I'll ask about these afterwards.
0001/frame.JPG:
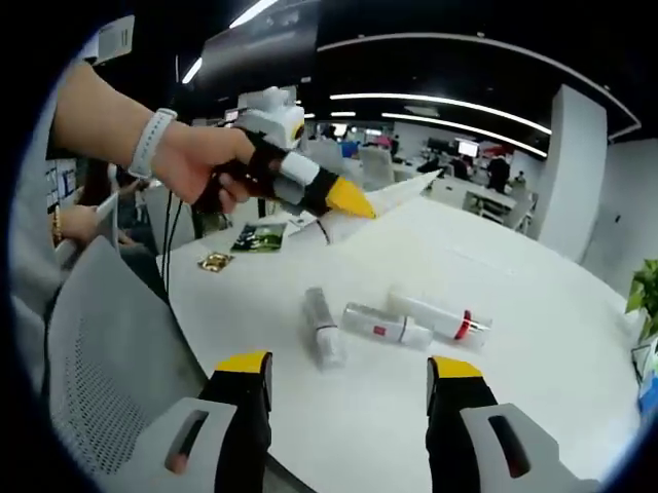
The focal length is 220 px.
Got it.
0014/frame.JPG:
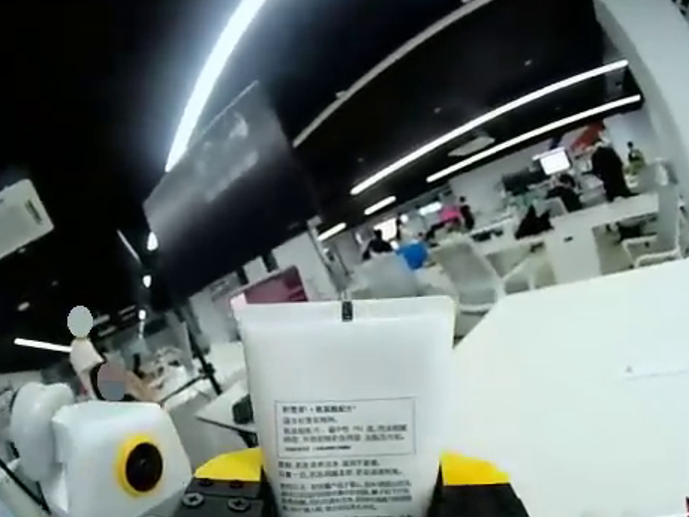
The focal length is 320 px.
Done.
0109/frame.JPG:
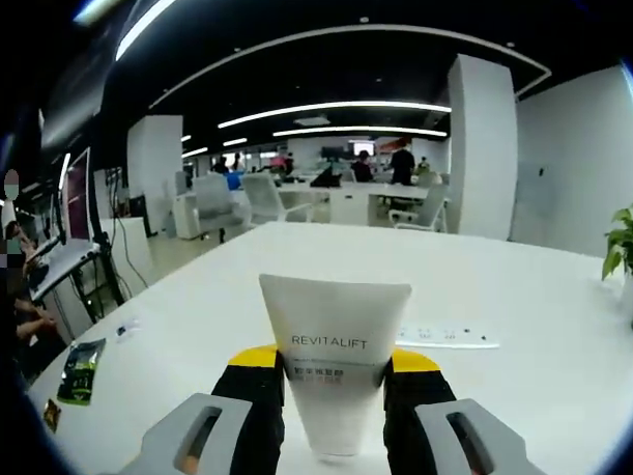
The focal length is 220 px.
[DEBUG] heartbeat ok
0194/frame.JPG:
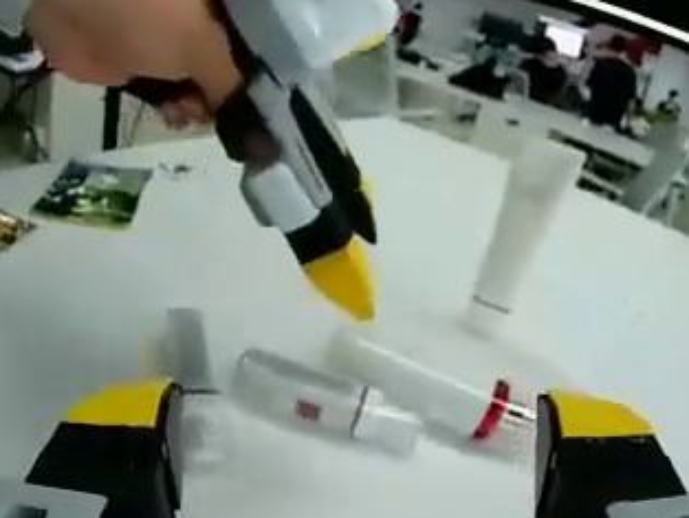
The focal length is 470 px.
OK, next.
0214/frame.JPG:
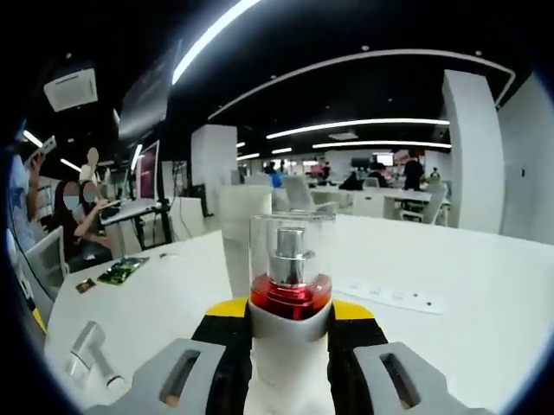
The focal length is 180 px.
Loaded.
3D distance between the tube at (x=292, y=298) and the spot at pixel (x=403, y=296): 0.275 meters
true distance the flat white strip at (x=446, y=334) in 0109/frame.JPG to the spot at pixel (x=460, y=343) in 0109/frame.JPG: 0.030 meters
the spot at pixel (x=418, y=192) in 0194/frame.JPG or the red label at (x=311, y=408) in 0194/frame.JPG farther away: the spot at pixel (x=418, y=192) in 0194/frame.JPG
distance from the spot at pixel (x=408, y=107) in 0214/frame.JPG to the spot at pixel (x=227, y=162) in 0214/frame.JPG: 4.645 meters
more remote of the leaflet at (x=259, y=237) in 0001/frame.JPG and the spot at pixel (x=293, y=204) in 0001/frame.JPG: the leaflet at (x=259, y=237) in 0001/frame.JPG
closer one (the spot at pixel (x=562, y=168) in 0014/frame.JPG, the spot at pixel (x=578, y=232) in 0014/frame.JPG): the spot at pixel (x=578, y=232) in 0014/frame.JPG
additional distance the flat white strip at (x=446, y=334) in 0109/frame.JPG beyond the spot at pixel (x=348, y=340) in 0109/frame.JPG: 0.192 meters
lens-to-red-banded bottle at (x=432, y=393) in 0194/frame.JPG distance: 0.300 meters
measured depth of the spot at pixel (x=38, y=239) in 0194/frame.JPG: 0.374 meters
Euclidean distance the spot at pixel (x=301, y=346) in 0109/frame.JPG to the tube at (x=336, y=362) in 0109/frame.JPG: 0.016 meters
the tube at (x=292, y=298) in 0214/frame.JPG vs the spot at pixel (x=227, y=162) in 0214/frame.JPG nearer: the tube at (x=292, y=298) in 0214/frame.JPG
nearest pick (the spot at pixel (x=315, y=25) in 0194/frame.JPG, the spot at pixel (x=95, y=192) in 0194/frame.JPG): the spot at pixel (x=315, y=25) in 0194/frame.JPG
